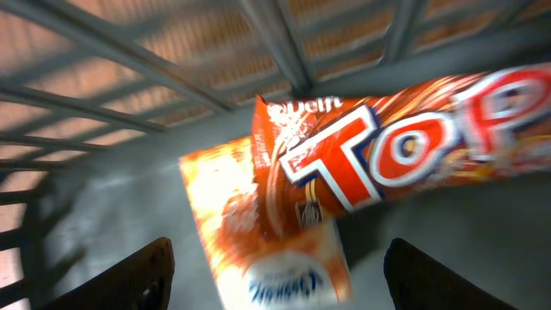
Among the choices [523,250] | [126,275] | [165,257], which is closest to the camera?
[126,275]

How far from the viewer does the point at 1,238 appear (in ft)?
0.487

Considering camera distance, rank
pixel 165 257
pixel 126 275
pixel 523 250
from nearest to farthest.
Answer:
pixel 126 275, pixel 165 257, pixel 523 250

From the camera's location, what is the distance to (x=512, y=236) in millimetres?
123

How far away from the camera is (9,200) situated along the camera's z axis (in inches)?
5.94

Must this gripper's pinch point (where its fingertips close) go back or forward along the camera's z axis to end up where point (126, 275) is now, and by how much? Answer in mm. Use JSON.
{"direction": "back", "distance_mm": 24}

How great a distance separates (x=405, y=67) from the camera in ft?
0.421

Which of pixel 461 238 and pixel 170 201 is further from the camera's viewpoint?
pixel 170 201

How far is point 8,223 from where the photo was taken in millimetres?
151

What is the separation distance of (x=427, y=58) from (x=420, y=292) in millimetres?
101

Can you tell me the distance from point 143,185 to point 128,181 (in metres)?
0.010

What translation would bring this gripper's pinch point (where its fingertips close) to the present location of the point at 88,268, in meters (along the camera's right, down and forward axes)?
(-0.115, 0.035, 0.074)

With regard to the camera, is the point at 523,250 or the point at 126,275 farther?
the point at 523,250

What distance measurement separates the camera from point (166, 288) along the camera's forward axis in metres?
0.097

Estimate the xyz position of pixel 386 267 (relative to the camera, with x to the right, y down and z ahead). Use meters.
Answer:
(0.037, 0.038, 0.096)

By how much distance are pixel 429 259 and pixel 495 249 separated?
76 millimetres

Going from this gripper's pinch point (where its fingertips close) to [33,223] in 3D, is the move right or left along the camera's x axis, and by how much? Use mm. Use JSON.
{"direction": "left", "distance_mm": 141}

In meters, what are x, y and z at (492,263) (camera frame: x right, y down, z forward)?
(0.097, 0.048, 0.125)

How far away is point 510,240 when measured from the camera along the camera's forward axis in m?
0.123

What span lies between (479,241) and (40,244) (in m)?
0.235

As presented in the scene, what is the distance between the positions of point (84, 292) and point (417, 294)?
8.2cm

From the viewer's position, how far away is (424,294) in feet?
0.235

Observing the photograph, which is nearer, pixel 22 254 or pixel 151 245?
pixel 151 245

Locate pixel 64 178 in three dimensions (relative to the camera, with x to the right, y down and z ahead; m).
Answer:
(-0.127, 0.013, 0.164)

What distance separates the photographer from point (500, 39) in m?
0.119

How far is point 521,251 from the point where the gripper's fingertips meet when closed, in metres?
0.112

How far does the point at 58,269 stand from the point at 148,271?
0.424 ft
